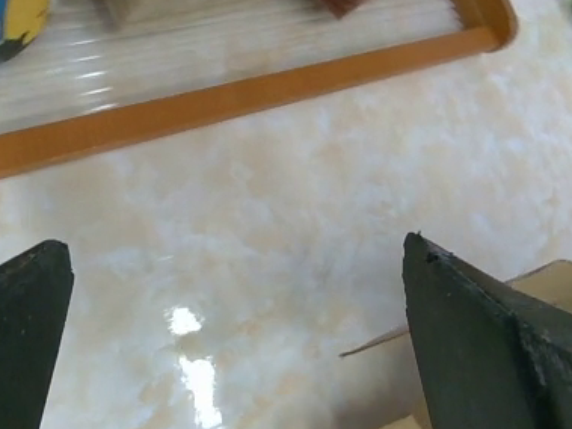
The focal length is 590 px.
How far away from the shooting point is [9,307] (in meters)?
0.105

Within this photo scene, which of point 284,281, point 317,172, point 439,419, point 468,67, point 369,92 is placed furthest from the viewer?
point 468,67

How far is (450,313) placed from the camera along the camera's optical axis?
117 millimetres

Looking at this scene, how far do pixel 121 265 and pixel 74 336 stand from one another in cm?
4.3

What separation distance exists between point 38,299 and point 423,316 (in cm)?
8.3

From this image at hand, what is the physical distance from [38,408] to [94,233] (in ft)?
0.634

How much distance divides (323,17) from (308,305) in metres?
0.203

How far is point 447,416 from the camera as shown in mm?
121

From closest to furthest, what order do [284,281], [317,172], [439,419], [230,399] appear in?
[439,419]
[230,399]
[284,281]
[317,172]

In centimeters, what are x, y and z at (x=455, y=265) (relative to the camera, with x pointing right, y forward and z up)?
(3.4, 12.4, -1.0)

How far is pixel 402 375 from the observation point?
0.390 meters

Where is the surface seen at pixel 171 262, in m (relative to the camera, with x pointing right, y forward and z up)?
(-0.064, 0.326, -0.026)

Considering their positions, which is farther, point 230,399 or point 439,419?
point 230,399

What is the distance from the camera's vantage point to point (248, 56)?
379 mm

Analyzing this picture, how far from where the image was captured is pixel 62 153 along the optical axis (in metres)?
0.285

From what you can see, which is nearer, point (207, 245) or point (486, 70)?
point (207, 245)

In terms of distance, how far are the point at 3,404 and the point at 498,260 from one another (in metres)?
0.416

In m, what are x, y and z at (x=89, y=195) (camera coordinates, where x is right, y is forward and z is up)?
(-0.106, 0.310, 0.010)

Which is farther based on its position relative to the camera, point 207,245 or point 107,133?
point 207,245

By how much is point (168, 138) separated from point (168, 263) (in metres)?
0.074

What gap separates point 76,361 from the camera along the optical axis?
0.288 metres

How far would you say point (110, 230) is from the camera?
312 millimetres

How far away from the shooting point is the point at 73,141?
0.289 meters
